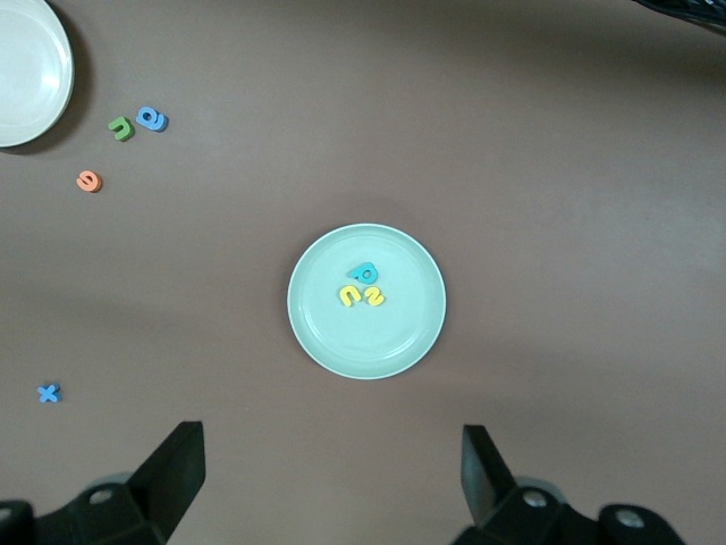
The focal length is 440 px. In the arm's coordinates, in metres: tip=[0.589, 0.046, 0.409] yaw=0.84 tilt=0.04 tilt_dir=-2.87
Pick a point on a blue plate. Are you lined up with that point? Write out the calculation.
Blue plate: at (366, 340)
Where the gripper would land: (364, 290)
Gap right in the image ~ 0.003 m
Gap up in the image ~ -0.066 m
Image right, in the arm's axes = (cos(yaw), sin(yaw)) = (cos(0.84), sin(0.84)) = (0.667, 0.745)
Image up, in the arm's axes = (-sin(yaw), cos(yaw)) = (-0.745, 0.667)
Move = gap right * image right + gap up * image up = 0.003 * (0.667, 0.745) + (-0.066) * (-0.745, 0.667) = (0.051, -0.042) m
New position = tip + move = (0.589, 0.046) + (0.051, -0.042) = (0.640, 0.004) m
Length of the move = sqrt(0.051**2 + (-0.042)**2) = 0.066 m
Lined up (within 0.02 m)? 0.066 >= 0.02, so no
